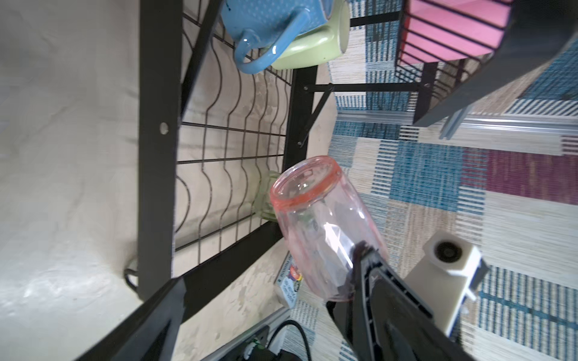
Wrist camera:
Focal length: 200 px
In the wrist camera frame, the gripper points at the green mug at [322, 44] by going up.
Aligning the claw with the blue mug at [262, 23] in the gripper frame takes 1.7 centimeters to the left and 12.4 centimeters up.
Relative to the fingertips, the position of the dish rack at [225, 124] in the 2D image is higher.
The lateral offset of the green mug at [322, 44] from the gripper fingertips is 5.3 centimeters to the right.
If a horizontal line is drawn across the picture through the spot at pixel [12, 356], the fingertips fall above it.
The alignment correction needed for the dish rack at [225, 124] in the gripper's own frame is 6.7 centimeters to the left and 2.6 centimeters up.
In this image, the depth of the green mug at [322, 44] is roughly 25.1 centimeters.
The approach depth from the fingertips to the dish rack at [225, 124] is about 19.2 centimeters.
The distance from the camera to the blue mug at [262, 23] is 20.4 centimeters.
